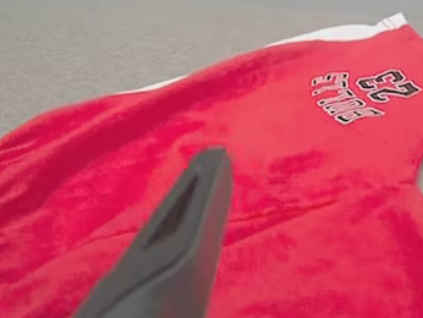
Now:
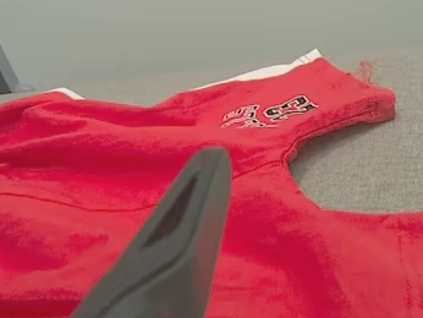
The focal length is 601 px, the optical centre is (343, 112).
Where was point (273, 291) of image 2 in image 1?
[323, 309]
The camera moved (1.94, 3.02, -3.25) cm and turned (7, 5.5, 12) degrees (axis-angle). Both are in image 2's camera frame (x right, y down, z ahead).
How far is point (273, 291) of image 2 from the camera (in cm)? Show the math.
Match in image 1: (323, 309)
Lens distortion: small
Corrected for the turn = (323, 309) rotated by (-7, -5.5, -12) degrees = (315, 401)
Shift in y = 401 - 291 = 110 px
Pixels from centre = 401 - 112 = 289 px
Depth = (focal length * move down - pixels from centre * move ahead) / shift = (601 * 3.02 - 289 * (-3.25)) / 110 = (1815.02 - (-939.25)) / 110 = 2754.27 / 110 = 25.0 cm
